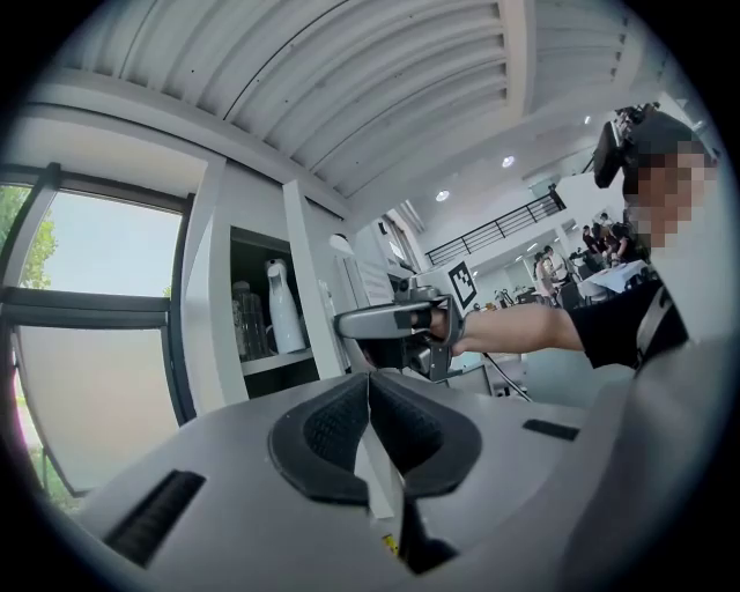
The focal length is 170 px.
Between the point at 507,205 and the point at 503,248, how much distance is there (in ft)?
5.116

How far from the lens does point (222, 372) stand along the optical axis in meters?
0.155

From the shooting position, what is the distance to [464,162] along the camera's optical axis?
1176mm

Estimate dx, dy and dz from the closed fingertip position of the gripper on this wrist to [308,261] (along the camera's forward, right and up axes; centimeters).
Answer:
(5.5, -6.8, 8.4)

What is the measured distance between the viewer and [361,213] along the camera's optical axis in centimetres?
154.1

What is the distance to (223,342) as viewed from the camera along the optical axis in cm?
17.0

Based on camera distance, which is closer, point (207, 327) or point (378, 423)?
point (378, 423)

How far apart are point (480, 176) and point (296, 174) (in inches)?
263.38

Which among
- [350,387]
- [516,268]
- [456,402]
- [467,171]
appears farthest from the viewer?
[516,268]

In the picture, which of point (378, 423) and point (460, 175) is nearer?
point (378, 423)

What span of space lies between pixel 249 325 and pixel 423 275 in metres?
0.328

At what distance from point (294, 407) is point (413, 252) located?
6.331 metres

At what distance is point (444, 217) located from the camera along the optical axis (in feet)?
19.807

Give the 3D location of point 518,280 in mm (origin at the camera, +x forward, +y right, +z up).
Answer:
(5687, 5950, 492)

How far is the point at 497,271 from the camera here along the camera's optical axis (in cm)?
612.0

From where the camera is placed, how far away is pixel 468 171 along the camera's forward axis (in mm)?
4779

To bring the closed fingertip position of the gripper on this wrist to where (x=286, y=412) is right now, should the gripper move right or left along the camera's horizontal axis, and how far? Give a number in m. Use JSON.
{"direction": "left", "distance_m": 0.043}

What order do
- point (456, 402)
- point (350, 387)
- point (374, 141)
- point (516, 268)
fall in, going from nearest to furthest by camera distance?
point (456, 402) < point (350, 387) < point (374, 141) < point (516, 268)

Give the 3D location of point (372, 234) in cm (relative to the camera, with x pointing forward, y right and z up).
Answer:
(223.3, 5.2, 77.5)

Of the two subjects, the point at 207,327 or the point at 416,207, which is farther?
the point at 416,207

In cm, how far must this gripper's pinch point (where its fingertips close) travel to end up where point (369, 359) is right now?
11.4

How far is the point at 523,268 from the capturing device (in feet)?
18.291

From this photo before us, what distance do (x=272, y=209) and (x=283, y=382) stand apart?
0.954m

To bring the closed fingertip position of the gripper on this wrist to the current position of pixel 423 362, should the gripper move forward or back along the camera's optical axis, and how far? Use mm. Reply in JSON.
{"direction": "forward", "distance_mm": 86}

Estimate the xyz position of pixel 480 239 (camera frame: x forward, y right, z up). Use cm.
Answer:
(572.2, 415.7, 197.5)

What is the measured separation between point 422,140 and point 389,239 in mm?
1594

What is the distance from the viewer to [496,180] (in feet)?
15.587
